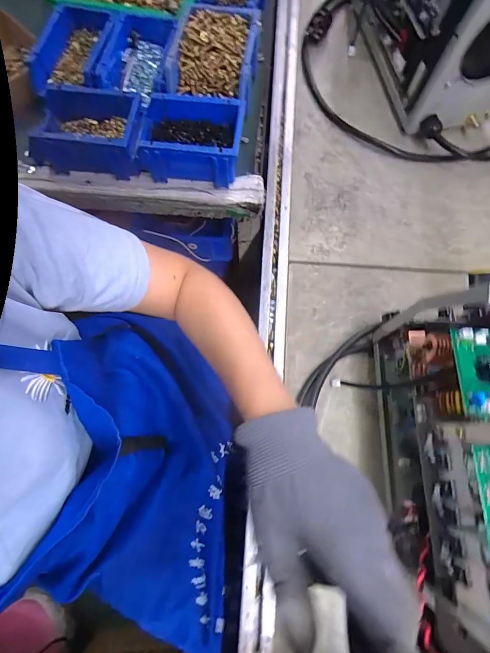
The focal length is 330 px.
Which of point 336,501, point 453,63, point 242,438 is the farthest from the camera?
point 453,63

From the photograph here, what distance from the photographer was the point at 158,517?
47.9 cm

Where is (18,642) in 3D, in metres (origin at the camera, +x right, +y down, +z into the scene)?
(-0.523, 0.730, 0.772)

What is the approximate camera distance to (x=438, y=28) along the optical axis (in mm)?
469

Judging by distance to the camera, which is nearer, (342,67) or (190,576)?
(190,576)

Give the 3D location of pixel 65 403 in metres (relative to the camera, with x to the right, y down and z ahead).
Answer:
(-0.155, 0.067, 0.290)

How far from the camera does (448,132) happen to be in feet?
1.882

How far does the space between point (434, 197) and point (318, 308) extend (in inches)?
10.64

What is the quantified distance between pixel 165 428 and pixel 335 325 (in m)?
0.294

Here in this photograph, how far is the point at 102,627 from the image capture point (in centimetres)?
91.1

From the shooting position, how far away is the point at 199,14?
20.93 inches

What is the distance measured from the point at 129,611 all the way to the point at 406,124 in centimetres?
88.2

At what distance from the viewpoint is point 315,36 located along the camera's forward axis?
62.7cm

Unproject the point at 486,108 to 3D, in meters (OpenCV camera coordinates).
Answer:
(0.388, -0.351, 0.538)

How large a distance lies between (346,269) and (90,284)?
37.2cm

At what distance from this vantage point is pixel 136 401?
478 mm

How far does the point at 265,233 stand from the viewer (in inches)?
21.03

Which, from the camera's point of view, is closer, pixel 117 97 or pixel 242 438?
pixel 242 438

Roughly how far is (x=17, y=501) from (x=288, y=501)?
0.196 m

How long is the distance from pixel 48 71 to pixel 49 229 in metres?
0.512

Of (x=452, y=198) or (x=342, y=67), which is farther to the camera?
(x=342, y=67)

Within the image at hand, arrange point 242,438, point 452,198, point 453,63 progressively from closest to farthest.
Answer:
point 242,438 → point 453,63 → point 452,198

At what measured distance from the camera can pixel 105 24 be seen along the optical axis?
0.553 meters
